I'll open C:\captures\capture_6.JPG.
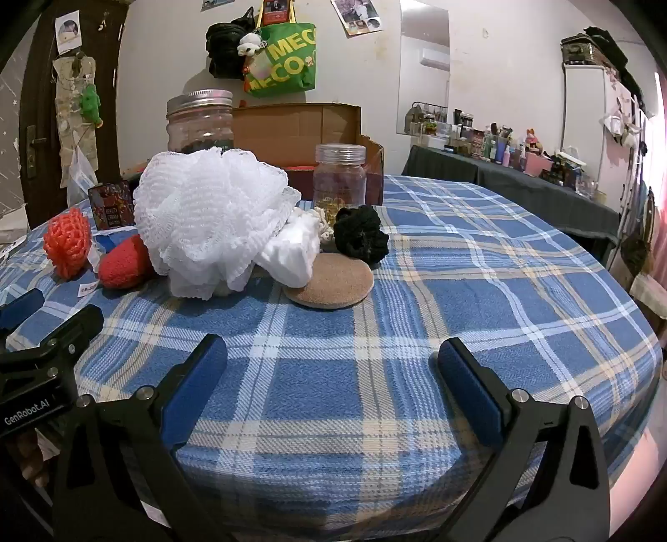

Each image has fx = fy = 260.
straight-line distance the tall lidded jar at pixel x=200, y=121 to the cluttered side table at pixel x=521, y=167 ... 58.4 inches
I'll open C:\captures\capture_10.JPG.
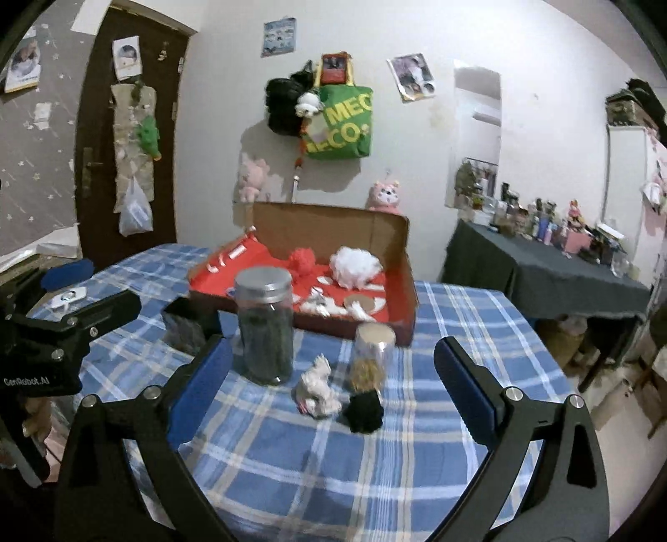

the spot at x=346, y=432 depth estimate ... 8.5 inches
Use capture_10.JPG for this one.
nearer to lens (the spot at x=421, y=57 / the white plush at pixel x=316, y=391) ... the white plush at pixel x=316, y=391
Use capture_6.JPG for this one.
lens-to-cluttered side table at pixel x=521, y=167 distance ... 40.5 inches
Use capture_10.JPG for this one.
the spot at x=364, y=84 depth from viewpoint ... 44.5 inches
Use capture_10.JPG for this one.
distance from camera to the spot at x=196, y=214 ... 62.3 inches
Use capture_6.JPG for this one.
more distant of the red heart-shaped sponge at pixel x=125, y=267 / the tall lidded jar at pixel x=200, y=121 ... the tall lidded jar
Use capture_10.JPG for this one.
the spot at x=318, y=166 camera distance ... 52.9 inches
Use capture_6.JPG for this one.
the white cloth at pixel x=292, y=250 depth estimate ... 5.0 inches
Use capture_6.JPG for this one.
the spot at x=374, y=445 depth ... 2.7 inches
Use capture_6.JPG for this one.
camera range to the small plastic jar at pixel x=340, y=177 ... 7.5 inches
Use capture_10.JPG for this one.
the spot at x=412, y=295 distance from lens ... 14.3 inches
